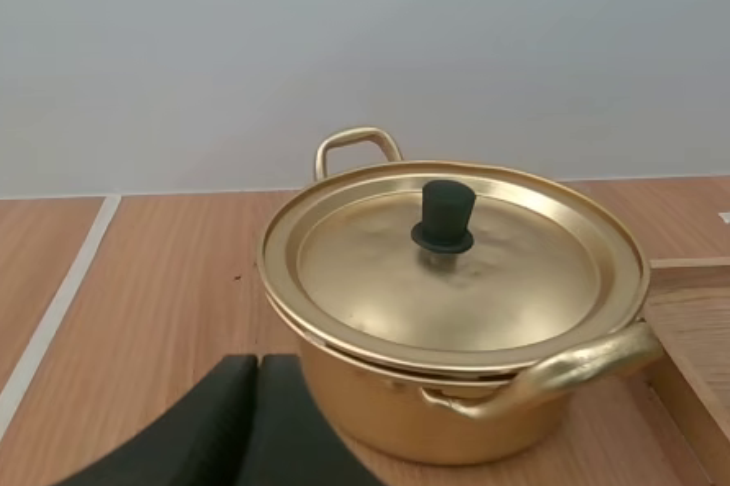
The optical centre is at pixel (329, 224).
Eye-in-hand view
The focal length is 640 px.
What are the coordinates, in m, of the gold lid in a camera-centered frame with axes x right, y down, z forward?
(0.093, 0.023, 0.264)
